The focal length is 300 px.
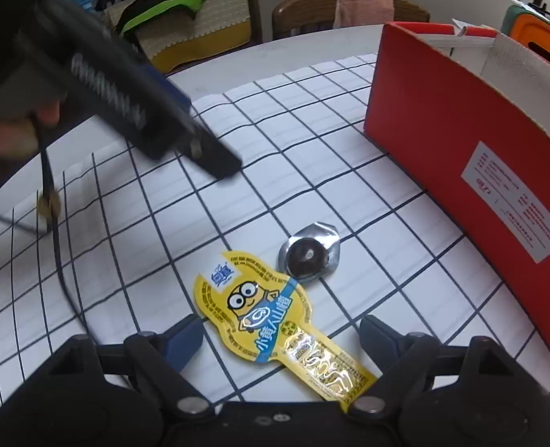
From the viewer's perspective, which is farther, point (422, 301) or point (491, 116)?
point (422, 301)

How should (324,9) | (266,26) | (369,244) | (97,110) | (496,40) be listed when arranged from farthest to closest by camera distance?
(266,26) > (324,9) > (496,40) > (369,244) > (97,110)

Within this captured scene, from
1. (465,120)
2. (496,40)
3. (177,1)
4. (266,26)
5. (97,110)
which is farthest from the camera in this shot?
(266,26)

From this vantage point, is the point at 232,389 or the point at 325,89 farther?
the point at 325,89

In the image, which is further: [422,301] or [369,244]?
[369,244]

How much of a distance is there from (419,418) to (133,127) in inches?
4.85

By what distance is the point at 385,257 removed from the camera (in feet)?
0.604

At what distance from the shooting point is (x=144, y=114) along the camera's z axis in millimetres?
98

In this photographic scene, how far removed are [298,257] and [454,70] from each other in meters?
0.149

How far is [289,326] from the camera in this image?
0.485 feet

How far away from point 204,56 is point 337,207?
1775mm

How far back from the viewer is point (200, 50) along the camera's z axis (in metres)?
1.541

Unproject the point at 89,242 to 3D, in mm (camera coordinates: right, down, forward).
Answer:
(-144, 12, 200)

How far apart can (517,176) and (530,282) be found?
74mm

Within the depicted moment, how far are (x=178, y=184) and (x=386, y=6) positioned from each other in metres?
0.680

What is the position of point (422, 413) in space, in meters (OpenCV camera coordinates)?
(0.030, 0.038, 0.046)

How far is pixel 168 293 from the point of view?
177 mm

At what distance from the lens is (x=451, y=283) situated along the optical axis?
0.170m

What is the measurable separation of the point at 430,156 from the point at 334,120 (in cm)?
10.3

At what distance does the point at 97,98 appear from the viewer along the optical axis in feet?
0.283

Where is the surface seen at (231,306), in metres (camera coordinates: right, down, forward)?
(-0.023, 0.044, 0.156)

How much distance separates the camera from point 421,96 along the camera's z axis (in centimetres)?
17.1

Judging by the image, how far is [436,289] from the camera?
169mm
